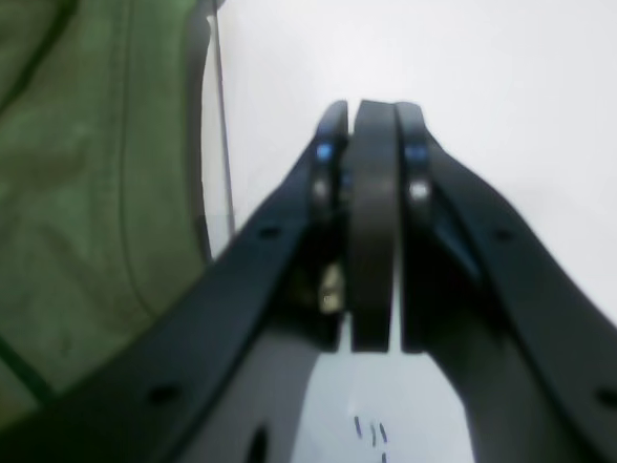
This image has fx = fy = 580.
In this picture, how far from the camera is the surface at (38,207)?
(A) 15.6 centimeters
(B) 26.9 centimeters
(A) 15.6 centimeters
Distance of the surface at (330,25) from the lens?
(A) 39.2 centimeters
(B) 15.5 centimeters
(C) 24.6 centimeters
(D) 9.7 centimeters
(B) 15.5 centimeters
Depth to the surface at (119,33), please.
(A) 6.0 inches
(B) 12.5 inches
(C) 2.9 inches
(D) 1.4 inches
(A) 6.0 inches
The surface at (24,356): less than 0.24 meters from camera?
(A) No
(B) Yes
(B) Yes
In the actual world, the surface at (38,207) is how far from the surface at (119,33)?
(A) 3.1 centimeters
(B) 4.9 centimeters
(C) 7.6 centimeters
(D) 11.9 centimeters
(B) 4.9 centimeters
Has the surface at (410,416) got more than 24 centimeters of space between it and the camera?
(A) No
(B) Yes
(A) No
